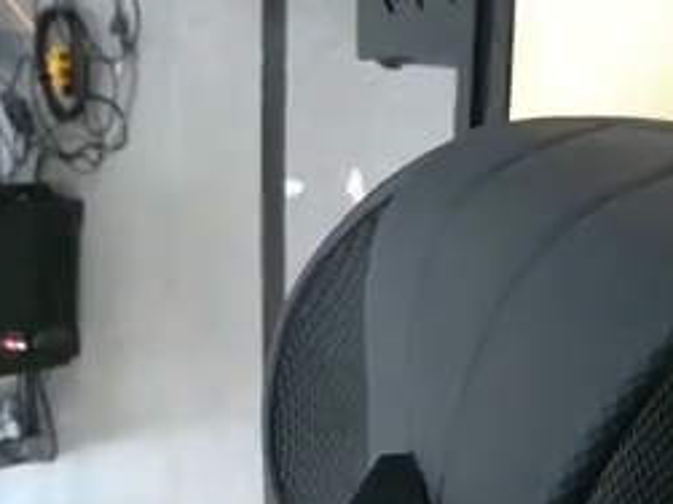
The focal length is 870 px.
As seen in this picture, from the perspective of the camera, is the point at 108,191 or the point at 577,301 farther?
the point at 108,191

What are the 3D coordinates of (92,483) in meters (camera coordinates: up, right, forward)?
(-0.632, -0.663, 2.328)

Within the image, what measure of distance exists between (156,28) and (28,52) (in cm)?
55.8

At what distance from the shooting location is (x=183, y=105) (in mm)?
1838

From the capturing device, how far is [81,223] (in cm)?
221.2

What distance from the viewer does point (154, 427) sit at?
207.2 centimetres

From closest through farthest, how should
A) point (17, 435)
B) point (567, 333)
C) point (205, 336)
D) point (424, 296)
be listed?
point (567, 333), point (424, 296), point (205, 336), point (17, 435)

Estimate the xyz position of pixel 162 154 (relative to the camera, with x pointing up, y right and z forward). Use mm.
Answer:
(206, -374, 1914)

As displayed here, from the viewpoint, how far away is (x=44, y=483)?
255.8cm

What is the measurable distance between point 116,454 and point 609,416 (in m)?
2.292

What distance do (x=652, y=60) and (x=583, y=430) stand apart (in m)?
0.160

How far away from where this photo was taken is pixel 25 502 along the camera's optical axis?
266.8 cm

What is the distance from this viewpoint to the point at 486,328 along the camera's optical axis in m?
0.092

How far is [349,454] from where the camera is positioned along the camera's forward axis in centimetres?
13.6

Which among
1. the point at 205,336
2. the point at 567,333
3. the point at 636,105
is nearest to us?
the point at 567,333

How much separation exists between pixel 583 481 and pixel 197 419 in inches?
75.92

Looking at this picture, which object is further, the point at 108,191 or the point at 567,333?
the point at 108,191

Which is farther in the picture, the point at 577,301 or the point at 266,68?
the point at 266,68

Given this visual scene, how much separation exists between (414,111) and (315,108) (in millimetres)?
232

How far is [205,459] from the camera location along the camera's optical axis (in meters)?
1.924

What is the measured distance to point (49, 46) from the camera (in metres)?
2.171

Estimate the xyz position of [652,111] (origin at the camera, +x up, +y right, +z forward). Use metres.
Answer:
(0.033, 0.075, 0.208)

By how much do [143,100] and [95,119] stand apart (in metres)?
0.220
